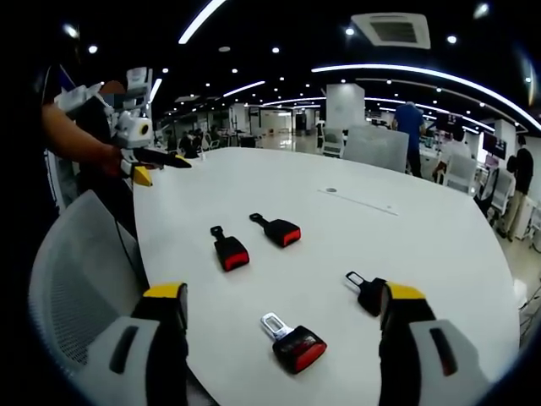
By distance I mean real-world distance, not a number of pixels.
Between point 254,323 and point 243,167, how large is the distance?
2.825 feet

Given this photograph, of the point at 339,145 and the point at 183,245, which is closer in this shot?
the point at 183,245

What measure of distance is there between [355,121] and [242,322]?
588.8 centimetres

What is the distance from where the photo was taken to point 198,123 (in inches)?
223.48

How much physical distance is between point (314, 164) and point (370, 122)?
20.202ft

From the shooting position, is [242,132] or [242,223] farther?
[242,132]

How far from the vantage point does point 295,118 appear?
19.430 ft

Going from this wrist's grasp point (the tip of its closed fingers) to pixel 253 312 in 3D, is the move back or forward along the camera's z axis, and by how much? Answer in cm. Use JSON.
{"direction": "forward", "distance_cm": 8.9}

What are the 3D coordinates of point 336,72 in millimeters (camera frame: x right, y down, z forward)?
(1773, -4016, 3958)

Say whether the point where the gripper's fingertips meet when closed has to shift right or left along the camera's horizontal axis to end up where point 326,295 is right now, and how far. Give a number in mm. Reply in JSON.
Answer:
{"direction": "right", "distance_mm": 70}

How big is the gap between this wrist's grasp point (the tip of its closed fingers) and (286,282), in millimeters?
152

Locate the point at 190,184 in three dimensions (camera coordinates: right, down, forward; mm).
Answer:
(-386, -101, 725)

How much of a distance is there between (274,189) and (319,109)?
6.199 meters

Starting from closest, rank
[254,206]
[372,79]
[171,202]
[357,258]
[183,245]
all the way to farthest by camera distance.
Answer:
[357,258]
[183,245]
[254,206]
[171,202]
[372,79]

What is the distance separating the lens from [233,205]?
52.6 centimetres

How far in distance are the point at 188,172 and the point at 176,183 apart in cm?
21.2

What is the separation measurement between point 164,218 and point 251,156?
0.934m

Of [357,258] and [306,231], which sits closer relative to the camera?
[357,258]

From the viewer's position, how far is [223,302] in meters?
0.228

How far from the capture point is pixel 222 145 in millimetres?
5601

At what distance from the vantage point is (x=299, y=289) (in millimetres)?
251

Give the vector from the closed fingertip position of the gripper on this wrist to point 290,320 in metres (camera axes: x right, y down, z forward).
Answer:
(0.013, 0.089, 0.076)

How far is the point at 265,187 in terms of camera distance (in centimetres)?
65.3

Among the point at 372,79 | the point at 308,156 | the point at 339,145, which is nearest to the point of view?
the point at 308,156

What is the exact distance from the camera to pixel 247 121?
6077mm

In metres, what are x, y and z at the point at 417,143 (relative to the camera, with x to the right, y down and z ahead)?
(2.029, -0.928, 1.869)

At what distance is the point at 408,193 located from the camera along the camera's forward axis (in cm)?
59.2
